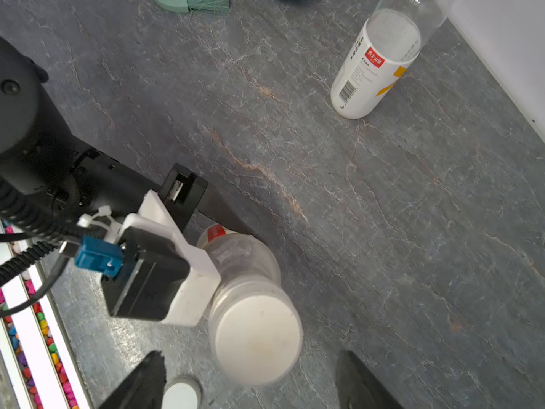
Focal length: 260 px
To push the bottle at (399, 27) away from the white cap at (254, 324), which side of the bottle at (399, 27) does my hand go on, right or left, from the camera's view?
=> left
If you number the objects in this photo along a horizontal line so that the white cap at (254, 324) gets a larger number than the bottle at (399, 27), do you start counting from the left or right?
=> right
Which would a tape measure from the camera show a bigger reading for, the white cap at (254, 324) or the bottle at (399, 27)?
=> the bottle
